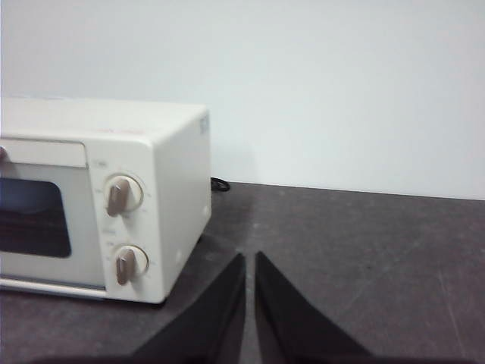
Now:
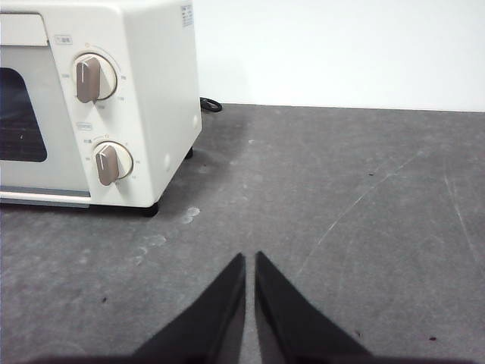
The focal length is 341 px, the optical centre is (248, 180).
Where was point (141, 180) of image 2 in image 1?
[154, 279]
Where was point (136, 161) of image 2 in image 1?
[151, 262]
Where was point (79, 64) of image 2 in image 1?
[113, 187]
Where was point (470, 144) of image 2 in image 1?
[464, 235]
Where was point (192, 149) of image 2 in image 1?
[201, 236]
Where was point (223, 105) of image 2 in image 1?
[230, 184]
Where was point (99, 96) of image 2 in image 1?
[126, 209]
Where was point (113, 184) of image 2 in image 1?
[128, 282]
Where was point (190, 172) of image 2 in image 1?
[197, 259]
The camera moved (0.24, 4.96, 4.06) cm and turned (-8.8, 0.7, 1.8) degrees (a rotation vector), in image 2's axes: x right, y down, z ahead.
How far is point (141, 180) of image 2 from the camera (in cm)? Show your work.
Match in image 1: (154, 279)
Lens distortion: small
Corrected for the turn = (154, 279) rotated by (8.8, -0.7, -1.8) degrees = (155, 227)
Parallax in y = 227 - 180 = 47 px
Pixels from centre = 227 - 180 = 47 px
Depth = (focal length · move down - pixels from centre · move ahead) / parallax = (341 · 4.96 - 47 · 4.06) / 47 = (1691.36 - 190.82) / 47 = 1500.54 / 47 = 31.9 cm
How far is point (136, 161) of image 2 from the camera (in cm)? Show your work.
Match in image 1: (151, 262)
Lens distortion: small
Corrected for the turn = (151, 262) rotated by (8.8, -0.7, -1.8) degrees = (151, 211)
Parallax in y = 211 - 161 = 50 px
Pixels from centre = 211 - 180 = 31 px
Depth = (focal length · move down - pixels from centre · move ahead) / parallax = (341 · 4.96 - 31 · 4.06) / 50 = (1691.36 - 125.86) / 50 = 1565.5 / 50 = 31.3 cm
